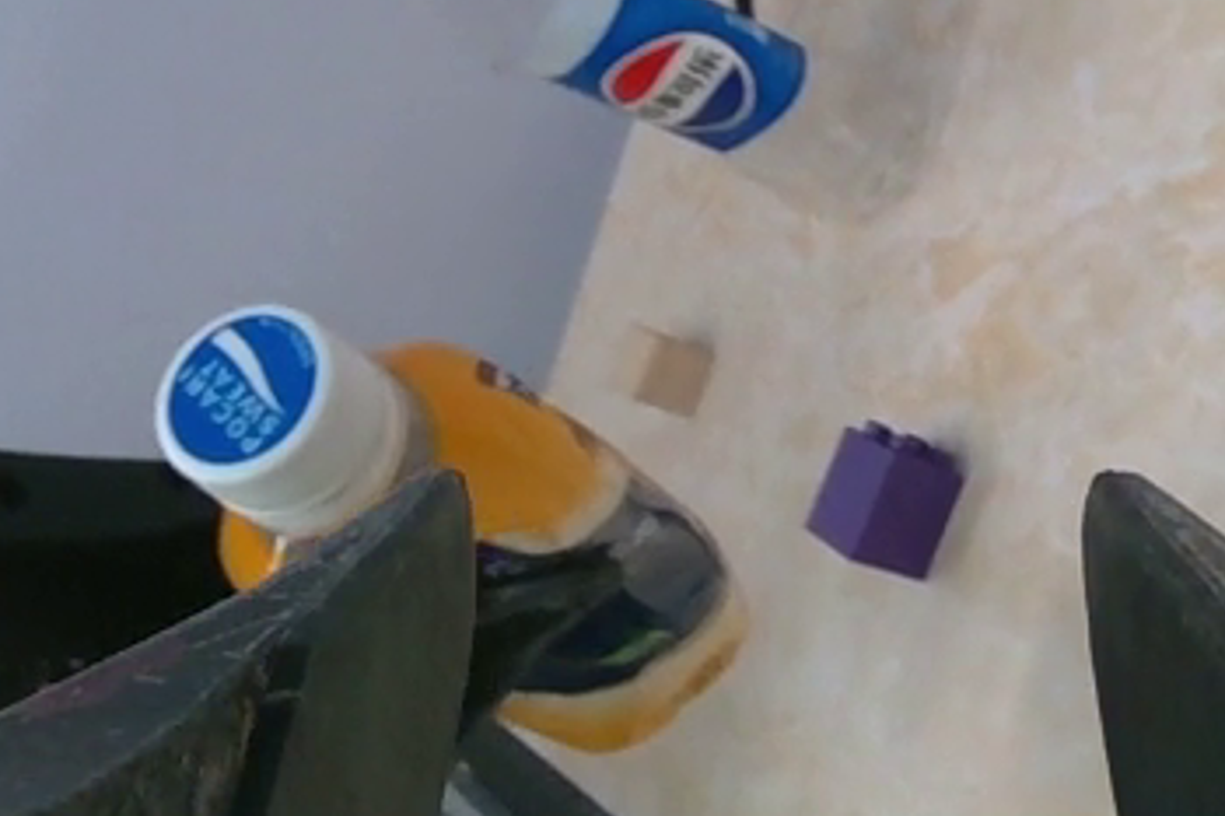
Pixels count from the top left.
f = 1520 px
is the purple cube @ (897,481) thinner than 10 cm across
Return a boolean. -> true
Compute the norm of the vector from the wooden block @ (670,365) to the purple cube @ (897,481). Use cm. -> 20.0 cm
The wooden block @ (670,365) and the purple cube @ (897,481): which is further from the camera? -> the wooden block
